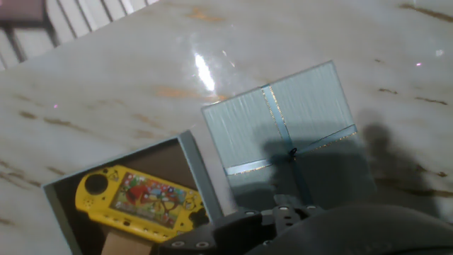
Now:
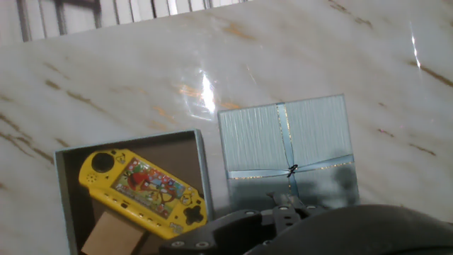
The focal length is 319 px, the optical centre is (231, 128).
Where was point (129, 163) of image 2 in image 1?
[124, 179]
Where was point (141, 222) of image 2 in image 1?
[147, 236]
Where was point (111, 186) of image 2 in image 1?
[110, 206]
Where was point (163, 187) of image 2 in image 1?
[163, 195]
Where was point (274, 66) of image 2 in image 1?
[252, 45]
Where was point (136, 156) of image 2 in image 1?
[130, 170]
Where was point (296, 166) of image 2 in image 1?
[295, 150]
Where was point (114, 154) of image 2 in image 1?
[106, 173]
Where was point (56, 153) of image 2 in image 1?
[45, 187]
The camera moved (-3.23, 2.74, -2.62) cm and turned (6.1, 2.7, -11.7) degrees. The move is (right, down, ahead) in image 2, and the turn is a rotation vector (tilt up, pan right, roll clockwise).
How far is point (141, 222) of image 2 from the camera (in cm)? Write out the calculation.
In image 1: (147, 236)
Lens distortion: small
Corrected for the turn = (147, 236) rotated by (-6.1, -2.7, 11.7) degrees = (102, 255)
Parallax in x = 102 − 141 = -39 px
Pixels from centre = 102 − 231 = -129 px
Depth = (focal length × move right − pixels from centre × move ahead) / parallax = (319 × (-3.23) − (-129) × (-2.62)) / (-39) = (-1030.37 − 337.98) / (-39) = -1368.35 / (-39) = 35.1 cm
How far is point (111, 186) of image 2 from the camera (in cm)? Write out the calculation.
In image 1: (110, 206)
Lens distortion: small
Corrected for the turn = (110, 206) rotated by (-6.1, -2.7, 11.7) degrees = (71, 215)
Parallax in x = 71 − 111 = -40 px
Pixels from centre = 71 − 231 = -160 px
Depth = (focal length × move right − pixels from centre × move ahead) / parallax = (319 × (-3.23) − (-160) × (-2.62)) / (-40) = (-1030.37 − 419.2) / (-40) = -1449.57 / (-40) = 36.2 cm
